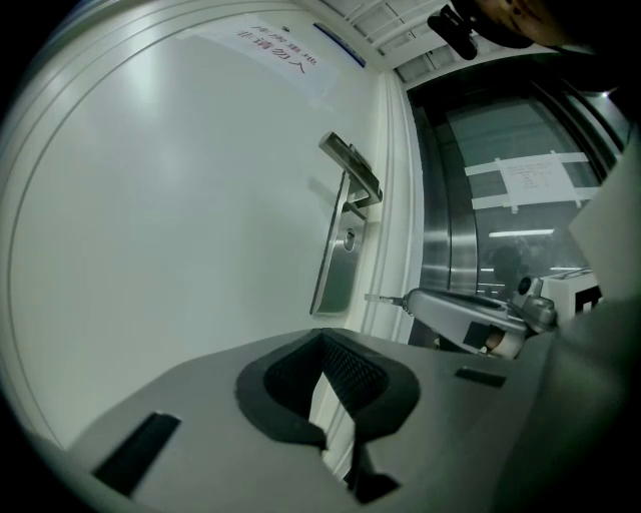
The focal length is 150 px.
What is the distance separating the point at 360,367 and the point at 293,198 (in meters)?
0.197

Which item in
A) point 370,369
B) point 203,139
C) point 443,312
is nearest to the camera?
point 370,369

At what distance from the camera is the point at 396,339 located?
277 millimetres

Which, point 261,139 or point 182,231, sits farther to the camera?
point 261,139

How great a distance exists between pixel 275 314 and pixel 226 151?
8.19 inches

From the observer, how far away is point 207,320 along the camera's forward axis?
0.426 feet

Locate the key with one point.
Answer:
(385, 299)

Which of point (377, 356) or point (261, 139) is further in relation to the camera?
point (261, 139)

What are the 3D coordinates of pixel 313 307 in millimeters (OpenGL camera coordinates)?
(-12, -75, -210)

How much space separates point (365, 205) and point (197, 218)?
239mm

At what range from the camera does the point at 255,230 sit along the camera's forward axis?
167mm

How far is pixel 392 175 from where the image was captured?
31.3cm

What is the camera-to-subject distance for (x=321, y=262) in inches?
8.76

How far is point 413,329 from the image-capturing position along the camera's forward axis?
40.4 cm

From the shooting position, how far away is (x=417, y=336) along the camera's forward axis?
390 mm

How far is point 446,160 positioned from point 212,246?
0.930m

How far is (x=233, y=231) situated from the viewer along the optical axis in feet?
0.498

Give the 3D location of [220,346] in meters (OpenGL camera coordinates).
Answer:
(-0.113, -0.102, -0.134)
